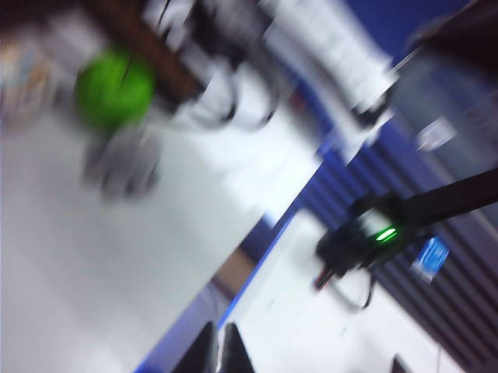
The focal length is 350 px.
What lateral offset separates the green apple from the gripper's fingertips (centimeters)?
left by 14.6 centimetres

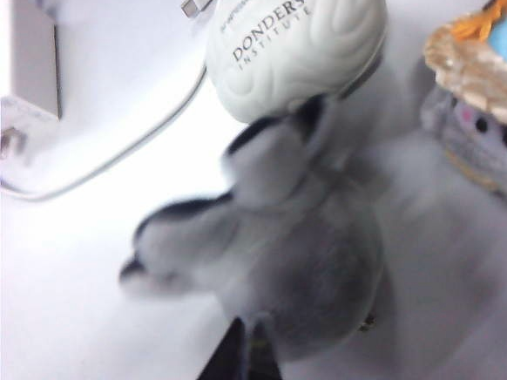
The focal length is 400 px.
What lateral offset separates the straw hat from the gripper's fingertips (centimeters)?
right by 6.0 centimetres

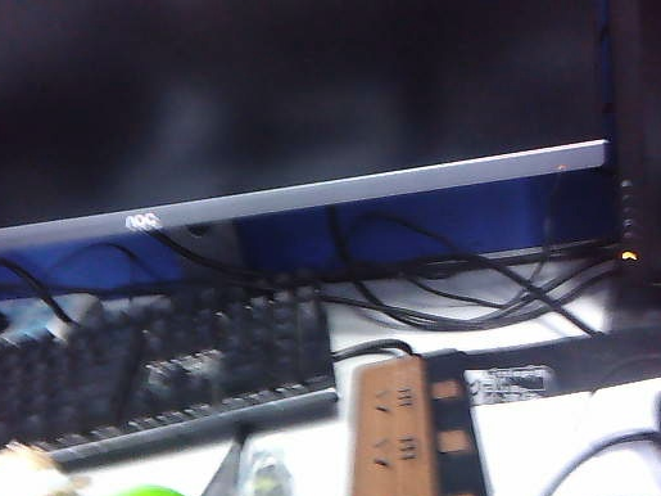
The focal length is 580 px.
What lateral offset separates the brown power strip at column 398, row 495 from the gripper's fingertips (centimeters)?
right by 5.3 centimetres

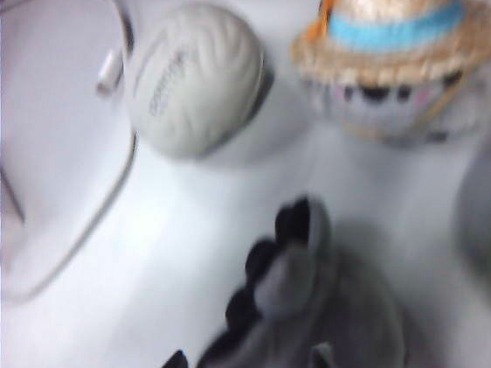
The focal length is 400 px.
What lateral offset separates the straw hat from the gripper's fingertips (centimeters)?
right by 3.4 centimetres

